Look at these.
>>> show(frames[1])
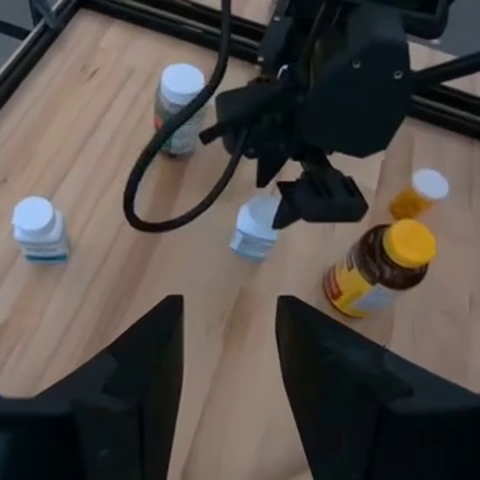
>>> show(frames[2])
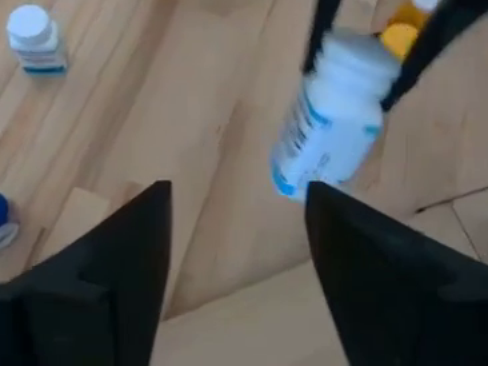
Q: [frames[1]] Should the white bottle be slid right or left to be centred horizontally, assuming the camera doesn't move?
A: Right.
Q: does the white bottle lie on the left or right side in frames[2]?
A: Right.
